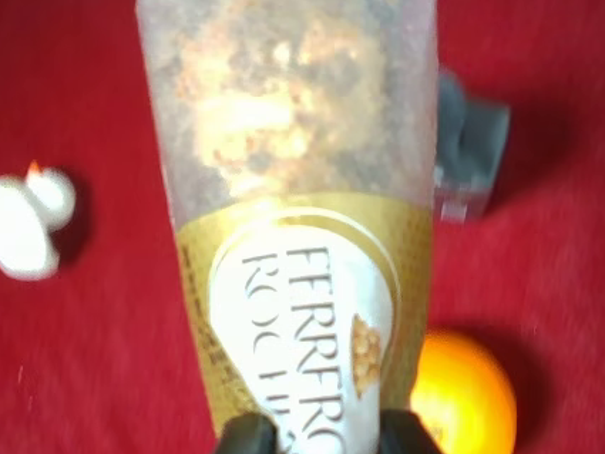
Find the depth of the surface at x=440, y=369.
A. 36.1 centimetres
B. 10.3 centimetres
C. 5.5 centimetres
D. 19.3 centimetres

A. 36.1 centimetres

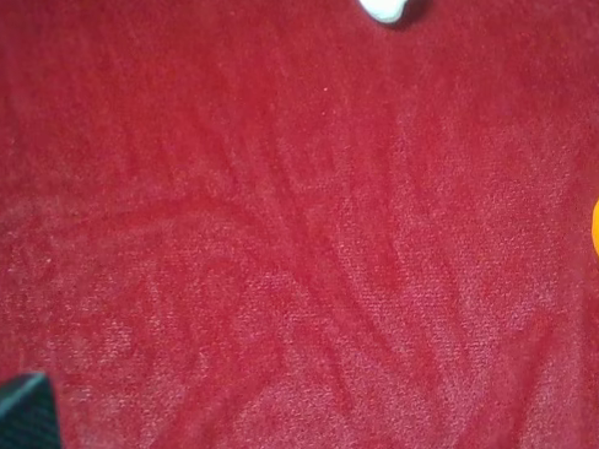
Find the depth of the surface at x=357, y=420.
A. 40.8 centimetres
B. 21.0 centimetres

A. 40.8 centimetres

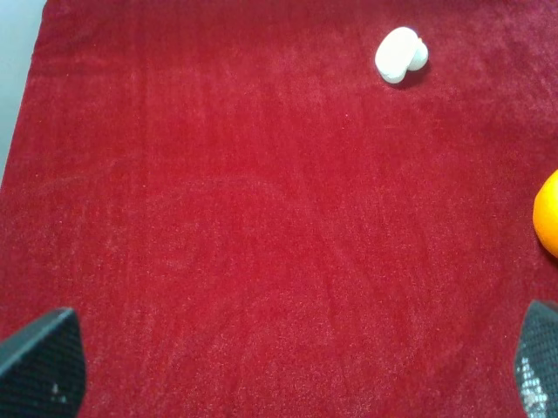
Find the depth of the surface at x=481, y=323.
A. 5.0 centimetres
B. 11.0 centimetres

B. 11.0 centimetres

